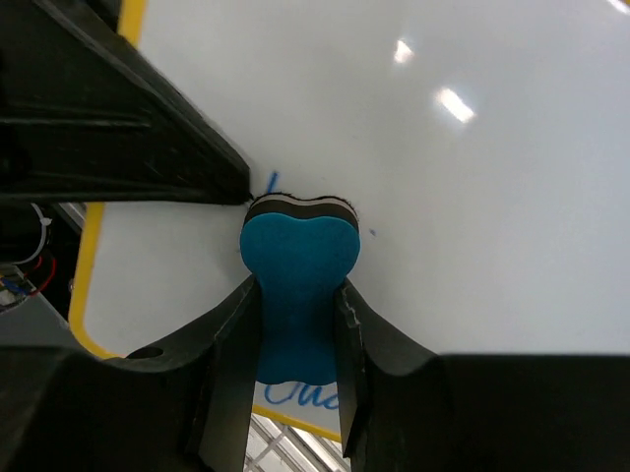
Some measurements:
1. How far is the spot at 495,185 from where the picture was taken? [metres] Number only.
0.126
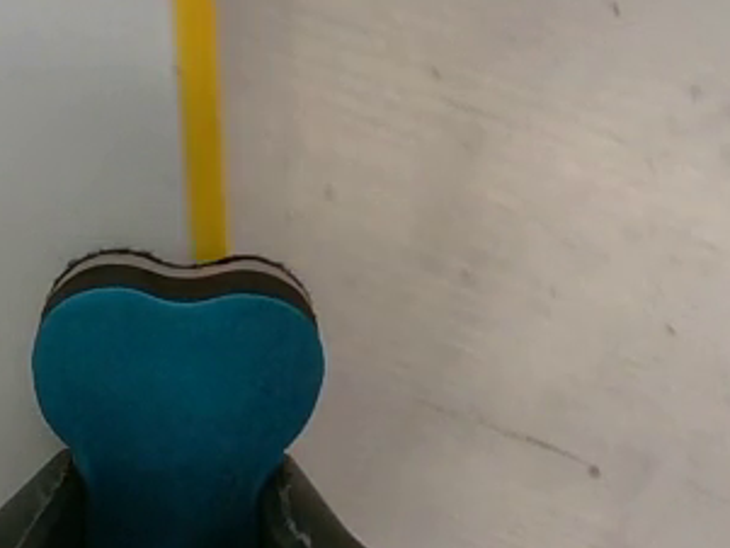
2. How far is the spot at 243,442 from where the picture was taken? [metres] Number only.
0.125
